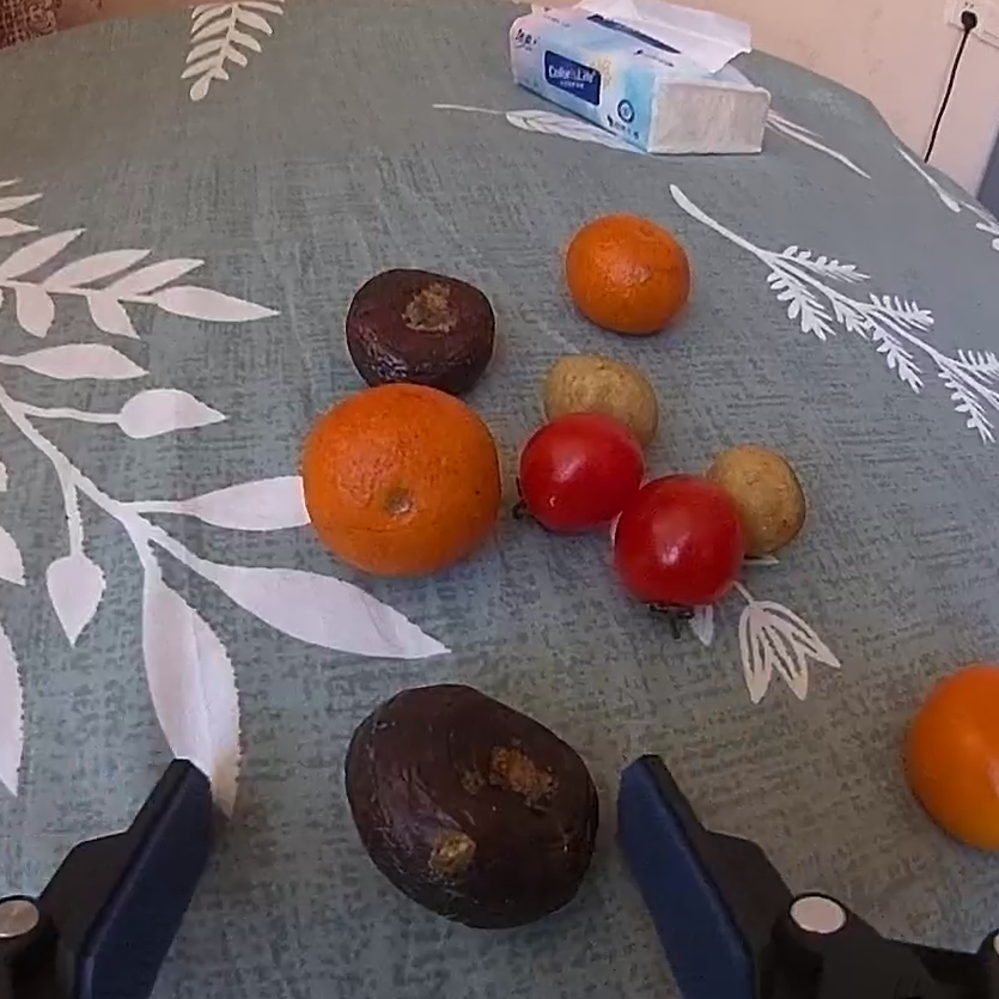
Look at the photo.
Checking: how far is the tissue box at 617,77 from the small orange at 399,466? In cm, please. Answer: 29.4 centimetres.
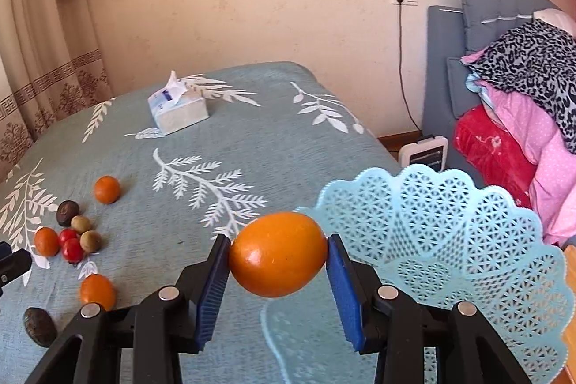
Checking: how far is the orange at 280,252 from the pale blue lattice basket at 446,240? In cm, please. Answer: 17.5 centimetres.
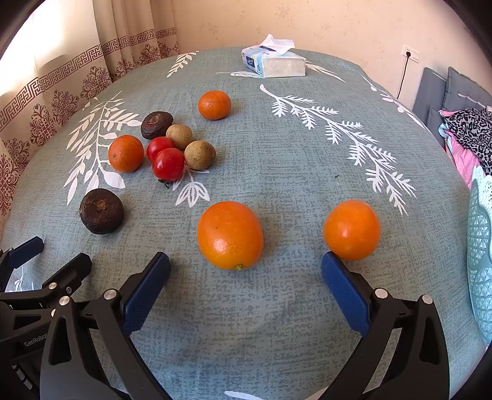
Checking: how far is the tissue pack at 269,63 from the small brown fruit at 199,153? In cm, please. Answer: 25.6 centimetres.
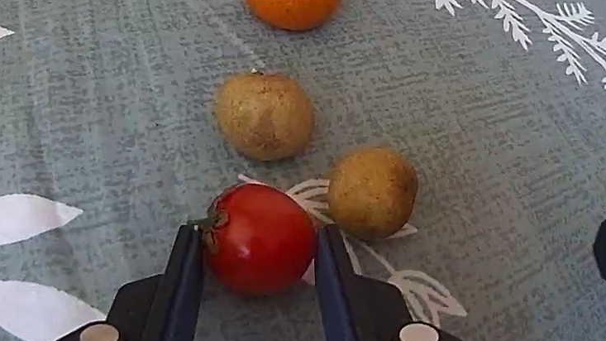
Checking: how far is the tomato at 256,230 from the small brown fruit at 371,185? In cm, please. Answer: 3.8 centimetres.
